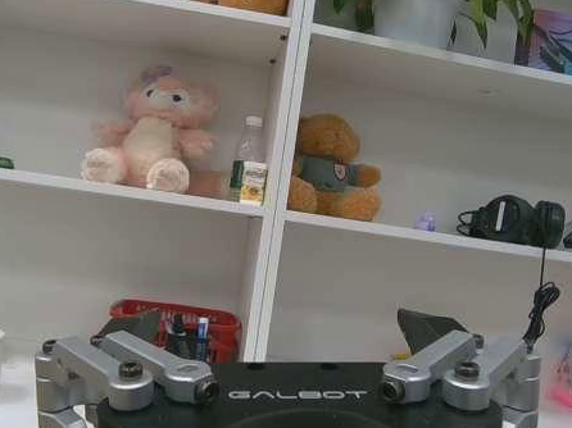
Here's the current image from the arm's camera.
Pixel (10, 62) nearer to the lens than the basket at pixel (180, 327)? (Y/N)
N

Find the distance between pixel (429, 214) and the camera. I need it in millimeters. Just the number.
1015

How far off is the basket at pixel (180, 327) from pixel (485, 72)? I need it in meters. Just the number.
0.741

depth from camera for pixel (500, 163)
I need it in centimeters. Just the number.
120.9

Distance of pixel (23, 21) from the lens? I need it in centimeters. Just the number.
98.4

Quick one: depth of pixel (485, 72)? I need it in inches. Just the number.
38.4

